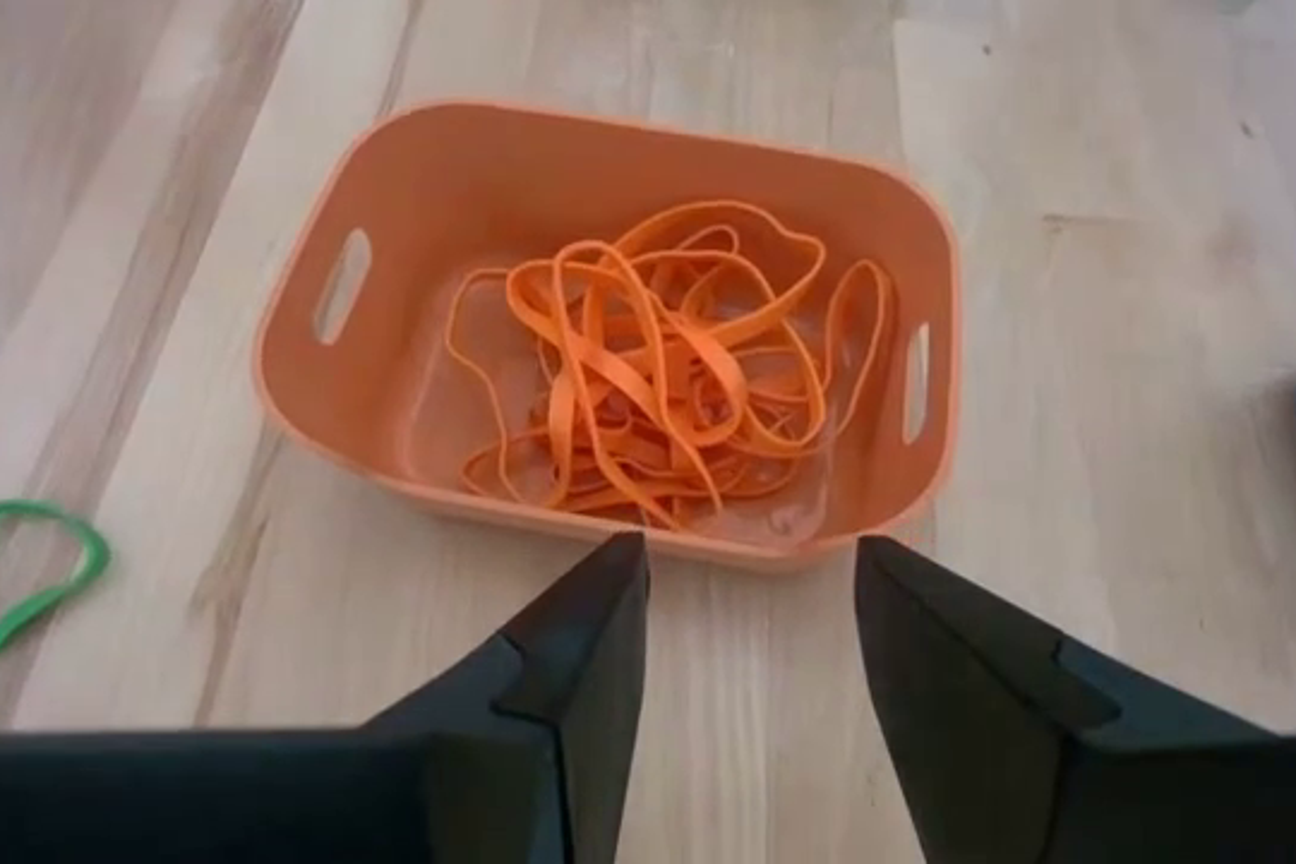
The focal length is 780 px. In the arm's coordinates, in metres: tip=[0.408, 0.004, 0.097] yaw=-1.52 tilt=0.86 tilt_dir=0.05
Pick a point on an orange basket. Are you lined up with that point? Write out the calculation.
Orange basket: pixel (474, 183)
Spot straight below the gripper: (720, 699)
Offset right in the picture ~ -0.069 m
Offset up in the picture ~ 0.132 m
Picture right, in the arm's axes = (cos(yaw), sin(yaw)) = (cos(-1.52), sin(-1.52)) = (0.051, -0.999)
Picture up, in the arm's axes = (-sin(yaw), cos(yaw)) = (0.999, 0.051)
Move = offset right * picture right + offset up * picture up = -0.069 * (0.051, -0.999) + 0.132 * (0.999, 0.051) = (0.128, 0.076) m
Target = tip + move = (0.408, 0.004) + (0.128, 0.076) = (0.536, 0.080) m
Length of the move = sqrt(0.128**2 + 0.076**2) = 0.149 m
Lined up (within 0.02 m)? 0.149 >= 0.02, so no
